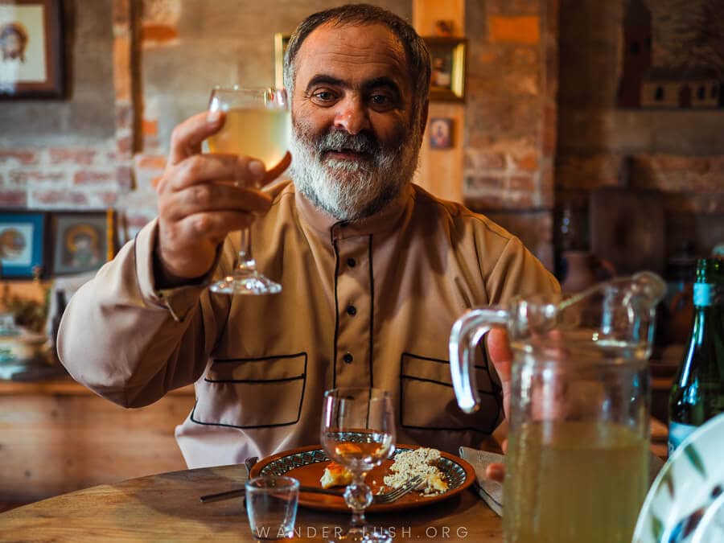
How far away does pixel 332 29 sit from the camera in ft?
4.79

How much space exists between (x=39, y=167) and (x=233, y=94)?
3.42 meters

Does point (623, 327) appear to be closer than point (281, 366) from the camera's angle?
Yes

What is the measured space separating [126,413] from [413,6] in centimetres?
239

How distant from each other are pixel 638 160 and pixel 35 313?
10.6 feet

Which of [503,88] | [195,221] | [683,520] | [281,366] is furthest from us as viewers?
[503,88]

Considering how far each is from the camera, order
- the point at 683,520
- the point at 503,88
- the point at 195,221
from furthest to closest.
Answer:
the point at 503,88 → the point at 195,221 → the point at 683,520

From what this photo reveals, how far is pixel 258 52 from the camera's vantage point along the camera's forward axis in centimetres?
384

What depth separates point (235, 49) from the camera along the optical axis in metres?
3.84

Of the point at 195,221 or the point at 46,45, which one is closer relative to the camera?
the point at 195,221

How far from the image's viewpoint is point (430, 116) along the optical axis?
3.59 m

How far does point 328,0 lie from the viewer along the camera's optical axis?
3848 mm

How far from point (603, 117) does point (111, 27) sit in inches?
105

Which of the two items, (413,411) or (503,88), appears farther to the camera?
(503,88)

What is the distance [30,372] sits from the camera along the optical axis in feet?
9.05

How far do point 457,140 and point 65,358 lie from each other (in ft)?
8.98

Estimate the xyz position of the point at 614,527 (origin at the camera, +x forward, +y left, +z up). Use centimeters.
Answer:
(62, -22, -22)

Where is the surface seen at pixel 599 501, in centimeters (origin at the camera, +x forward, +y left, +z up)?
(62, -20, -20)

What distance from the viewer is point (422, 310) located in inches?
56.9

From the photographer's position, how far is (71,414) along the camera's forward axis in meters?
2.67

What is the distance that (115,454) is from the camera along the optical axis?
8.75ft

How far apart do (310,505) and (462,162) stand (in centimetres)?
298

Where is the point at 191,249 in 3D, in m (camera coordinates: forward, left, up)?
(0.93, 0.22, 0.03)
